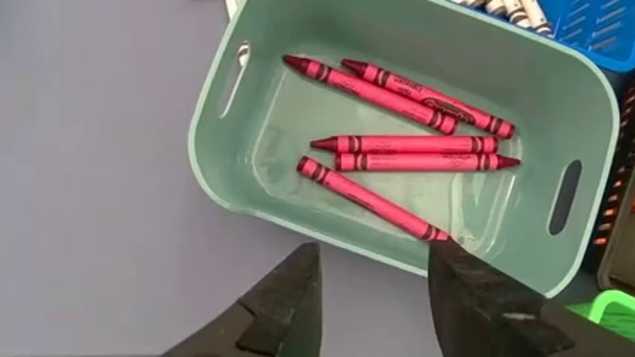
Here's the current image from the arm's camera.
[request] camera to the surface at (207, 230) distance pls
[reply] 9.0 in
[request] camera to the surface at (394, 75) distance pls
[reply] 9.0 in
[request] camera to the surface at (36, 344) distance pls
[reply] 8.7 in
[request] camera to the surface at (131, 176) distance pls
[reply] 9.1 in
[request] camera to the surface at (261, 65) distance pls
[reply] 8.7 in
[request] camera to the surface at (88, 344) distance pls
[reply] 8.7 in
